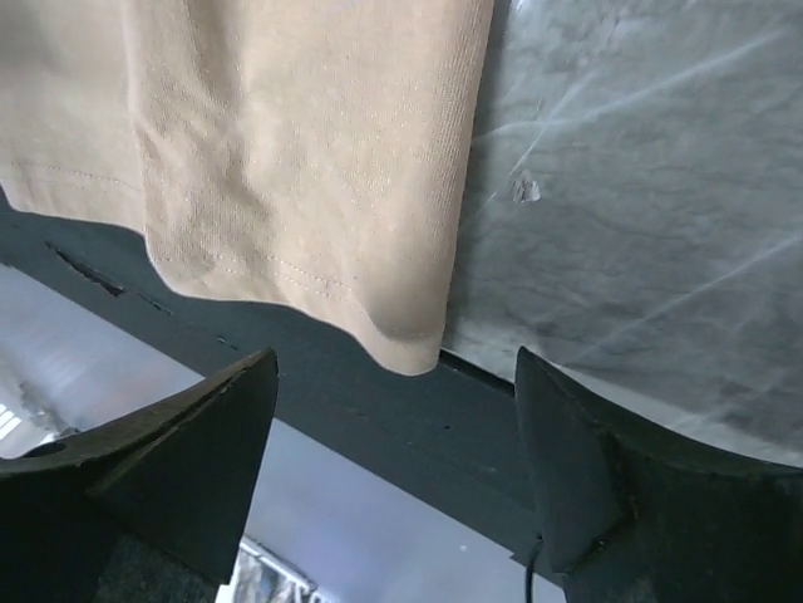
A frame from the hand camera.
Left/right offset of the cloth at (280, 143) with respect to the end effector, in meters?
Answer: Something like 0.035 m to the left.
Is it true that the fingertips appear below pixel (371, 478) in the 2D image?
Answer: No.
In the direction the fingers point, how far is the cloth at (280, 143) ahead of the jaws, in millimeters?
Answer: Approximately 49 mm.
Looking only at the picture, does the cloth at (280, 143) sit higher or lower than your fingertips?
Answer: In the picture, the cloth at (280, 143) appears higher than the fingertips.
